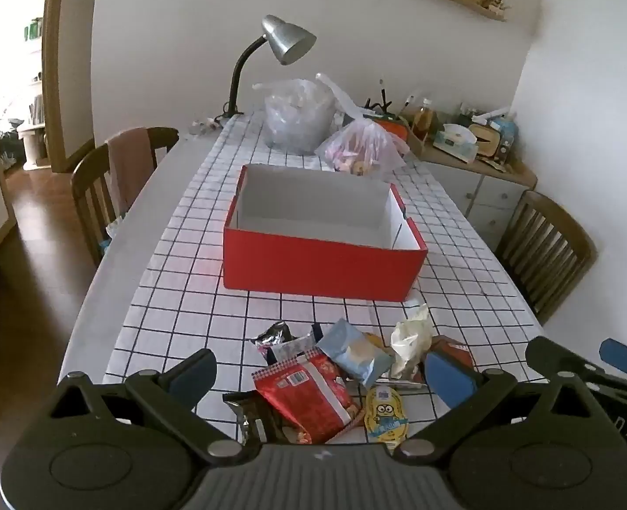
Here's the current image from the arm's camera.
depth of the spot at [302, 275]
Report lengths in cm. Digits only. 44.8
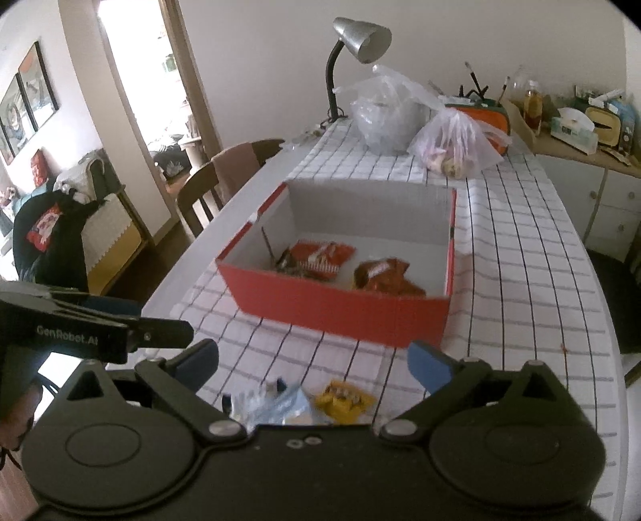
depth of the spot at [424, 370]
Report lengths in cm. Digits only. 10.9
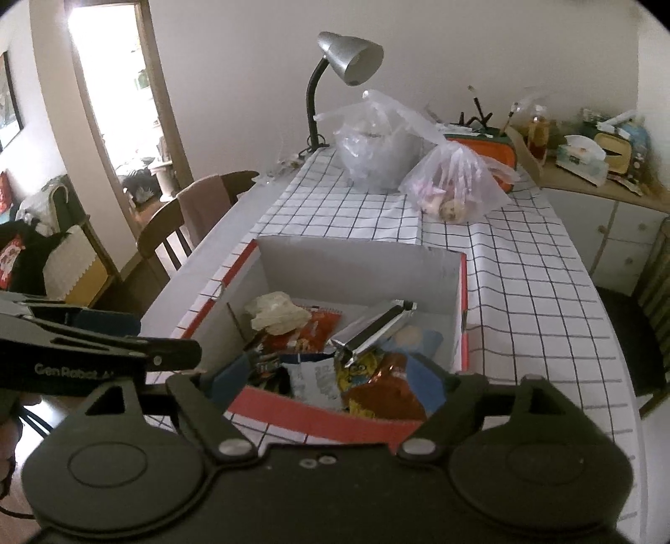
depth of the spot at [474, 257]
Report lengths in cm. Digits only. 48.3
